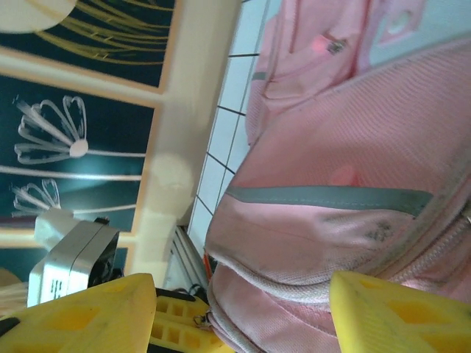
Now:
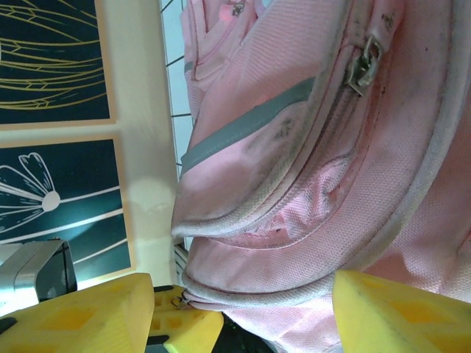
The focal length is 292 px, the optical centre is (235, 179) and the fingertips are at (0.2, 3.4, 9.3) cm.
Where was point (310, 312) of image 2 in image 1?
out of view
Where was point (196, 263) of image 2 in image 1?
[229, 295]
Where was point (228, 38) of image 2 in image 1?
[314, 70]
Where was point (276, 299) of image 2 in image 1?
out of view
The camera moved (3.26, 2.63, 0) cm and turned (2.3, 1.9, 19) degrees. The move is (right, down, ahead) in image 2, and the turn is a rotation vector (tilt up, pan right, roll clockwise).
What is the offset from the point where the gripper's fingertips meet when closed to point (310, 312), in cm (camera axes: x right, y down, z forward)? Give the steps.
Match in image 1: out of view, so can't triangulate
Depth ≈ 14.1 cm
Right of the camera = (x − centre x) × depth ÷ focal length = (310 − 235) × 14.1 ÷ 292 = 3.6 cm
Down from the camera = (y − centre y) × depth ÷ focal length = (312 − 179) × 14.1 ÷ 292 = 6.4 cm
From the fingertips = (right, down, depth) − fingertips = (3.6, 6.4, 14.1) − (0.2, 3.4, 9.3) = (3.4, 3.0, 4.8) cm
Between the fingers? no
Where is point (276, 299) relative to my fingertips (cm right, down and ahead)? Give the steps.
Match in image 1: out of view, so can't triangulate
Depth ≈ 12.8 cm
Right of the camera = (x − centre x) × depth ÷ focal length = (276 − 235) × 12.8 ÷ 292 = 1.8 cm
Down from the camera = (y − centre y) × depth ÷ focal length = (299 − 179) × 12.8 ÷ 292 = 5.3 cm
From the fingertips = (right, down, depth) − fingertips = (1.8, 5.3, 12.8) − (0.2, 3.4, 9.3) = (1.6, 1.9, 3.5) cm
Between the fingers? no
